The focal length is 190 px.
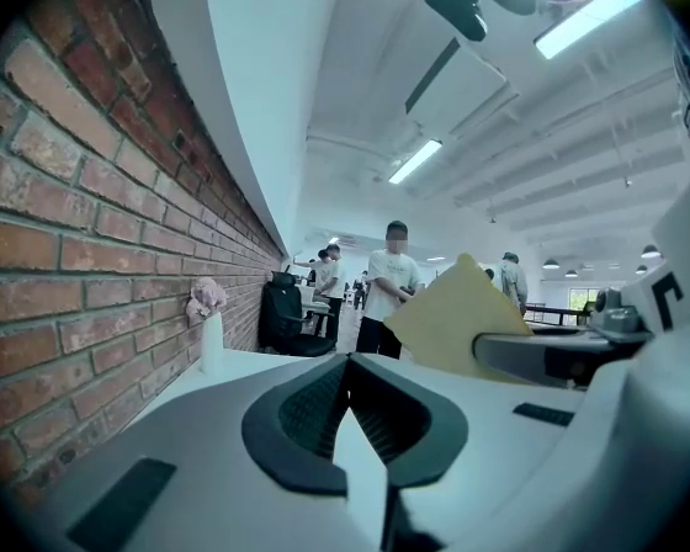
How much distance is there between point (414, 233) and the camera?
391.2cm

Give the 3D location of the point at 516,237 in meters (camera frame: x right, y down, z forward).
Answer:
(4.797, -1.045, 3.989)

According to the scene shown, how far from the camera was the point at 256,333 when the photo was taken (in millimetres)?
1650

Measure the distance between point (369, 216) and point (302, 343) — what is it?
2862 millimetres

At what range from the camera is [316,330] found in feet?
6.843

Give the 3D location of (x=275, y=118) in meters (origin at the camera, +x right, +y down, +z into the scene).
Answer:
(-0.275, -0.611, 0.564)

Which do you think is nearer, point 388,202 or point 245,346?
point 245,346

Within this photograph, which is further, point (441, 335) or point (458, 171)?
point (458, 171)

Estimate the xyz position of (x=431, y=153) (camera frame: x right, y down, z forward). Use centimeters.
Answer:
(110.3, -155.6, 195.2)

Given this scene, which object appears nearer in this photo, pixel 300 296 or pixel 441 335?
pixel 441 335

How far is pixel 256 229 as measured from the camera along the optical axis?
1.185 meters

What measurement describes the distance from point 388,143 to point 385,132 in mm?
191

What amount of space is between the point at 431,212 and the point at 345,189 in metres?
2.092

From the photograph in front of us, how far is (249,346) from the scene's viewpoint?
4.509 ft

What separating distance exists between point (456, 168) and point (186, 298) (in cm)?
399.4

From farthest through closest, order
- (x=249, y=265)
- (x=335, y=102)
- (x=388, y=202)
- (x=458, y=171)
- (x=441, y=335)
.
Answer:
(x=388, y=202), (x=458, y=171), (x=335, y=102), (x=249, y=265), (x=441, y=335)

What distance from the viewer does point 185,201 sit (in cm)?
38.0

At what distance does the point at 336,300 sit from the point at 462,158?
3.245 metres

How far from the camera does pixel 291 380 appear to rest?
76 mm

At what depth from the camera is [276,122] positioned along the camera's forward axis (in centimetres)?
59.3

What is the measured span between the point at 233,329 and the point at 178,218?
767mm

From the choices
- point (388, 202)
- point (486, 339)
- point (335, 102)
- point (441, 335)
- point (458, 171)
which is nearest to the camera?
point (486, 339)

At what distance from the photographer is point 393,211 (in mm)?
3792
